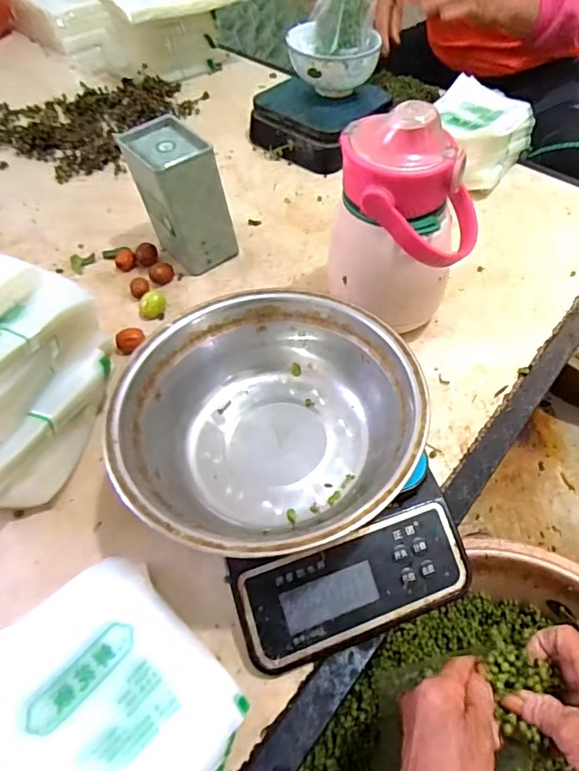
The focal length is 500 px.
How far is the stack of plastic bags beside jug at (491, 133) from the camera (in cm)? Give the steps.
Edge pixels: (529, 103), (463, 182)
Actual size ≈ 13.2 cm
Size in the image = sqrt((529 - 463)^2 + (182 - 103)^2) = 103 px
Distance from the camera = focal length * actual size / size in the image = 500 * 13.2 / 103 = 64.1 cm
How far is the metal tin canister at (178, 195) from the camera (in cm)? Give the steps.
Edge pixels: (153, 120), (215, 267)
Actual size ≈ 16.2 cm
Size in the image = sqrt((215 - 153)^2 + (267 - 120)^2) = 160 px
Distance from the camera = focal length * actual size / size in the image = 500 * 16.2 / 160 = 50.6 cm
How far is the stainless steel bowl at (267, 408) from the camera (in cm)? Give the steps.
Edge pixels: (104, 422), (430, 422)
Actual size ≈ 21.6 cm
Size in the image = 430 - 104 = 326 px
Distance from the camera = focal length * actual size / size in the image = 500 * 21.6 / 326 = 33.1 cm
